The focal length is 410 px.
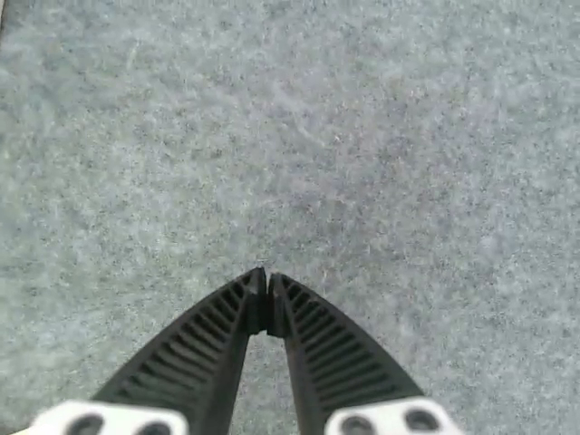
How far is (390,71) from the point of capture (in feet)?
0.73

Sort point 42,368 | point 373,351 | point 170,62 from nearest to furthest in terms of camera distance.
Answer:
1. point 373,351
2. point 42,368
3. point 170,62

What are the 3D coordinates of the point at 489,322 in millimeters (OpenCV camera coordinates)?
(103, 55, 209)

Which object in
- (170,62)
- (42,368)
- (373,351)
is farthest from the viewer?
(170,62)

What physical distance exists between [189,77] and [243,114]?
3.2 centimetres

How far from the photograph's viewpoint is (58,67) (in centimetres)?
19.9

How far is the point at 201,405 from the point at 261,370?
0.12m

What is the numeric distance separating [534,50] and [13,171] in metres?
0.28

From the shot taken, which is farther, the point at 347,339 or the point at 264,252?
the point at 264,252

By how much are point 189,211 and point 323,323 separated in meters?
0.11

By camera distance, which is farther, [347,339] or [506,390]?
[506,390]

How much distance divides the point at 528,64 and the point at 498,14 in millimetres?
34

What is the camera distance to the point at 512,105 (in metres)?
0.23

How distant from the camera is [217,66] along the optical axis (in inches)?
8.26

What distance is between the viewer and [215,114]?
0.21 meters

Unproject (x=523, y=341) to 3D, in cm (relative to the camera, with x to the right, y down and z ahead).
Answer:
(12.0, 6.5, 21.0)

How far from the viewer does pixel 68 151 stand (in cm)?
19.4

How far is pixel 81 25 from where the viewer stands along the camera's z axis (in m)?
0.20

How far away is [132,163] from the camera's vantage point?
197 millimetres

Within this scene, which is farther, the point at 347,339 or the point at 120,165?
the point at 120,165

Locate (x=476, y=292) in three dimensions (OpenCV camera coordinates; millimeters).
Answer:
(97, 41, 210)

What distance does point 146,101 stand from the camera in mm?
202
